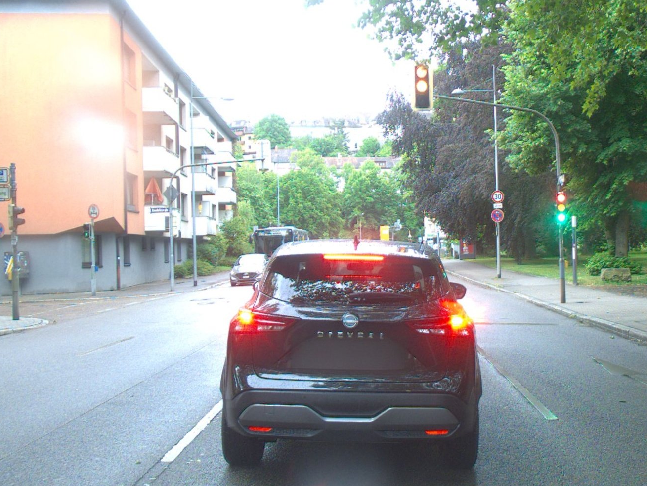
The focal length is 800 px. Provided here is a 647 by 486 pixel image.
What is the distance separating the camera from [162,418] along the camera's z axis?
7579 millimetres

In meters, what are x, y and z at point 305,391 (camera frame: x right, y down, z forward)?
(-0.11, 0.90, 5.08)

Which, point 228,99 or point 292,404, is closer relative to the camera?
point 292,404

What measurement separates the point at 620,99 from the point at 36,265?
25.0m

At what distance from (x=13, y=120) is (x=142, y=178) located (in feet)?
22.1

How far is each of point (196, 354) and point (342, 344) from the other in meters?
7.77

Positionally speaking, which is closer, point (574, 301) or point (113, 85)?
point (574, 301)

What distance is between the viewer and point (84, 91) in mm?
34277

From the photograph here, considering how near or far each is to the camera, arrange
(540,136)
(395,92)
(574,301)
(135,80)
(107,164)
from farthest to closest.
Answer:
(395,92)
(135,80)
(107,164)
(540,136)
(574,301)

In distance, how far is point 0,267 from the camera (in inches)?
1360

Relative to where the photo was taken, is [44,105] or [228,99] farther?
[228,99]

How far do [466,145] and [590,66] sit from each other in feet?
108

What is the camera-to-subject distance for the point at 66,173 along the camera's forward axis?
3426 centimetres

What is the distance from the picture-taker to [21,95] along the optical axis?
1348 inches

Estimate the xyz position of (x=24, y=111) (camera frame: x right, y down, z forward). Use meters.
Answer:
(-12.34, -5.19, 34.27)

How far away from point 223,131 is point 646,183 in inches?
1727

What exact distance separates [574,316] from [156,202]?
2938 cm

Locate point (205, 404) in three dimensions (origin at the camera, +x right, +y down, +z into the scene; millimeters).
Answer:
(-1196, 1560, 8220)

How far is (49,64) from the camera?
3431 centimetres

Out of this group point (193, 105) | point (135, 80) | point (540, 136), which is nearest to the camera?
point (540, 136)

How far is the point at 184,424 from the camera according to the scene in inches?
285

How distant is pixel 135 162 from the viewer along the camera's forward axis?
3811cm

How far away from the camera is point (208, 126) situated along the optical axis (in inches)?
2188
